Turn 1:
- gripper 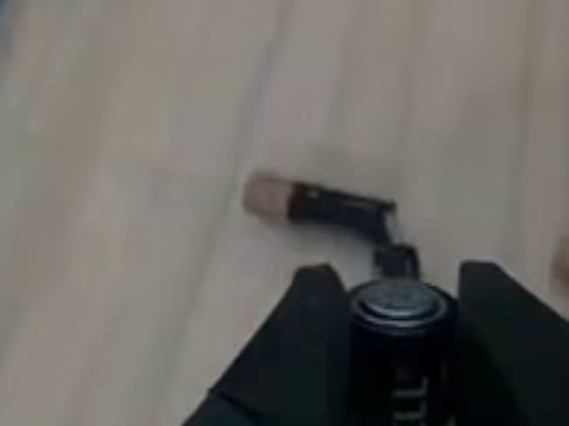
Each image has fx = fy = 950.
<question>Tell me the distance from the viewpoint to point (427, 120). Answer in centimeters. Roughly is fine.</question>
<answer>31</answer>
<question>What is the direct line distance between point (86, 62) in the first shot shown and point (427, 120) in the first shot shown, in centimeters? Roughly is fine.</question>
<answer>14</answer>
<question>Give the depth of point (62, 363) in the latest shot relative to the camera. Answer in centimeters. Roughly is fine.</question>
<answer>31</answer>
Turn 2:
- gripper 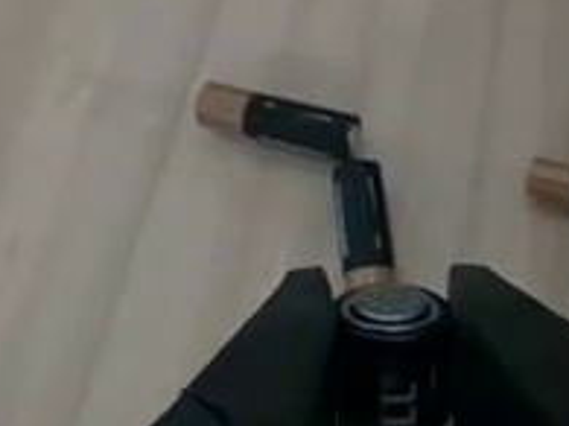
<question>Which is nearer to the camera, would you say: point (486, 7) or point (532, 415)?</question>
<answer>point (532, 415)</answer>
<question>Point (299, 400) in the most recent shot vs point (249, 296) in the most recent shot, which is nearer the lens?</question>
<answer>point (299, 400) in the most recent shot</answer>
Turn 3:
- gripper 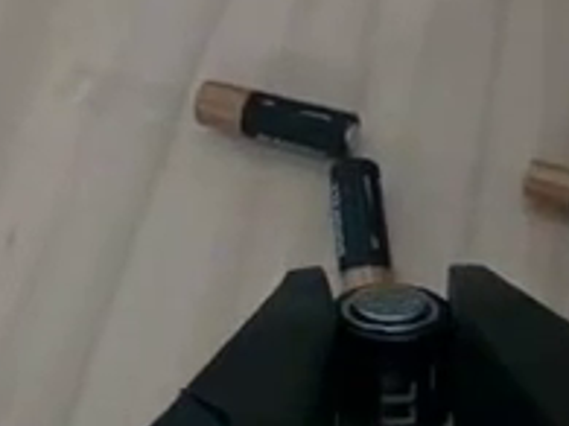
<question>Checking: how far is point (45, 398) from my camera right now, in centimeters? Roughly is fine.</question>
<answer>27</answer>
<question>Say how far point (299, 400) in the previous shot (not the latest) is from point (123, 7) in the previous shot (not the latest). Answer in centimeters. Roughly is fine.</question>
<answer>27</answer>
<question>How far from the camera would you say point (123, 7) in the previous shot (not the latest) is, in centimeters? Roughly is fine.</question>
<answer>32</answer>
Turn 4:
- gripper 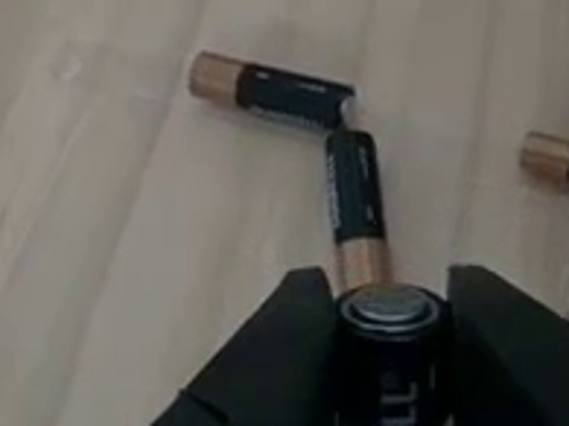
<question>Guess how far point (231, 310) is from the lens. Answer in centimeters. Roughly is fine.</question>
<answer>26</answer>
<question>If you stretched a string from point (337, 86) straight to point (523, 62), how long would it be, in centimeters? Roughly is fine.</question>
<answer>5</answer>
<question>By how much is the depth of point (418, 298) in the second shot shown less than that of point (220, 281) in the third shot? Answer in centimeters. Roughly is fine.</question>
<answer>17</answer>
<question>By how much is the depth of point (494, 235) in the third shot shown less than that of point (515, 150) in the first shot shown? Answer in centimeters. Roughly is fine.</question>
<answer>4</answer>
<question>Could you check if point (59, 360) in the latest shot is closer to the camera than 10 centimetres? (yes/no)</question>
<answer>No.</answer>
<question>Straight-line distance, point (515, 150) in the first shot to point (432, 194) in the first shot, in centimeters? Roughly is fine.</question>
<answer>3</answer>
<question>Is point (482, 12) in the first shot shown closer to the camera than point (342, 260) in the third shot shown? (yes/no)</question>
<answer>No.</answer>
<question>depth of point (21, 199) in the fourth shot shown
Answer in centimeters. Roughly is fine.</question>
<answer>29</answer>
